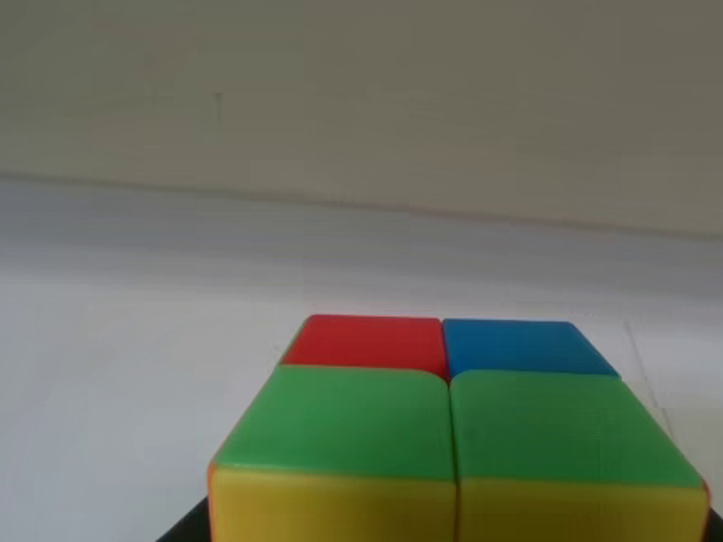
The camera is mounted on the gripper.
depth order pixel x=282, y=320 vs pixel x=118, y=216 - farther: pixel x=118, y=216
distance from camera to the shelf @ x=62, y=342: 17.9 cm
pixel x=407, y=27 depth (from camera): 19.0 cm
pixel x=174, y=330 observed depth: 18.5 cm
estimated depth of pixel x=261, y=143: 22.2 cm
